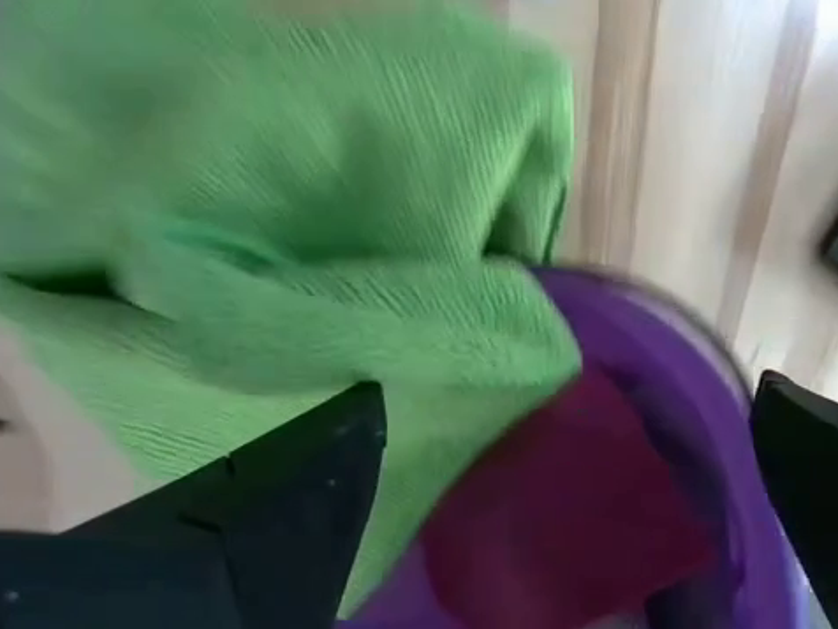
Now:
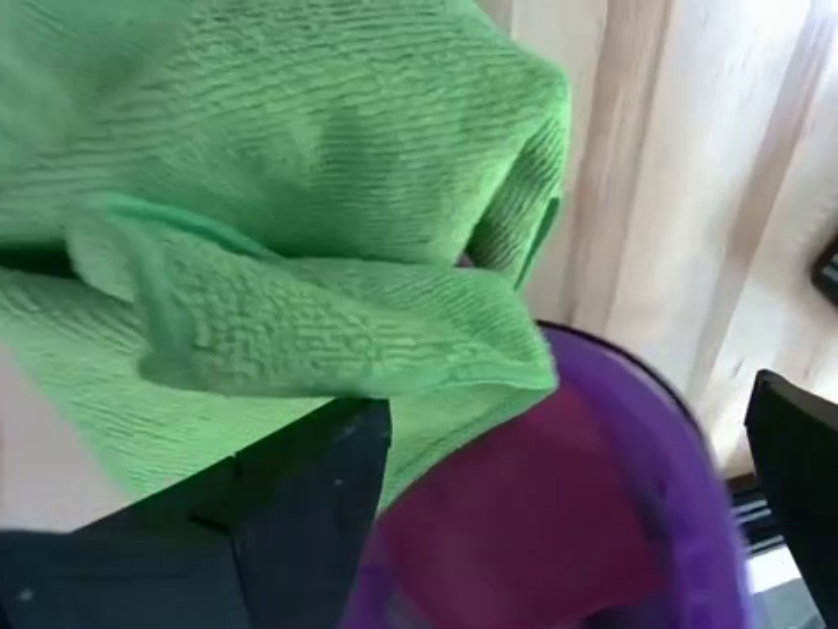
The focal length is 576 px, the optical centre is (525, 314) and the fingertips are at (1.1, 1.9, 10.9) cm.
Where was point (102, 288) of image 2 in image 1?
[150, 307]
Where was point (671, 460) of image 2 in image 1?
[712, 436]
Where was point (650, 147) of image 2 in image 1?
[649, 149]
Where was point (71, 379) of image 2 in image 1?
[119, 400]
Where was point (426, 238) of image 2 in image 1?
[445, 232]
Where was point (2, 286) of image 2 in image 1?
[55, 312]
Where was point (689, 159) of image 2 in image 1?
[687, 163]
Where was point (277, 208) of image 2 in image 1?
[303, 216]
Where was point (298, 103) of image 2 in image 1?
[320, 114]
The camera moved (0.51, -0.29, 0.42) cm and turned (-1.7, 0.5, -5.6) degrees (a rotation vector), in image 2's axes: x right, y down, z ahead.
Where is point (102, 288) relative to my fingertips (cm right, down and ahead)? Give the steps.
Match in image 1: (150, 307)
Lens distortion: small
Without the rotation = (150, 307) rotated by (1.7, -0.5, 5.6) degrees = (145, 253)
Shift in x = 145 − 102 = 43 px
Pixels from centre = 145 − 525 = -380 px
Depth = (focal length × move right − pixels from centre × move ahead) / shift = (576 × 0.51 − (-380) × 0.42) / 43 = (293.76 − (-159.6)) / 43 = 453.36 / 43 = 10.5 cm
Right of the camera = (x − centre x) × depth / focal length = (102 − 525) × 10.5 / 576 = -7.7 cm
Down from the camera = (y − centre y) × depth / focal length = (288 − 314) × 10.5 / 576 = -0.5 cm
From the fingertips = (right, down, depth) − fingertips = (-7.7, -0.5, 10.5) − (1.1, 1.9, 10.9) = (-8.8, -2.4, -0.4) cm
Would the fingertips close on that exact spot? no
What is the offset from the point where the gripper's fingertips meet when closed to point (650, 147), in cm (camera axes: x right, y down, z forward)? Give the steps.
Match in image 1: (649, 149)
Lens distortion: small
Without the rotation = (649, 149) rotated by (1.7, -0.5, 5.6) degrees = (661, 144)
Shift in x = 661 − 650 = 11 px
Pixels from centre = 661 − 525 = 136 px
Depth = (focal length × move right − pixels from centre × move ahead) / shift = (576 × 0.51 − 136 × 0.42) / 11 = (293.76 − 57.12) / 11 = 236.64 / 11 = 21.5 cm
Right of the camera = (x − centre x) × depth / focal length = (650 − 525) × 21.5 / 576 = 4.7 cm
Down from the camera = (y − centre y) × depth / focal length = (147 − 314) × 21.5 / 576 = -6.2 cm
From the fingertips = (right, down, depth) − fingertips = (4.7, -6.2, 21.5) − (1.1, 1.9, 10.9) = (3.6, -8.1, 10.6) cm
Would the fingertips close on that exact spot? no
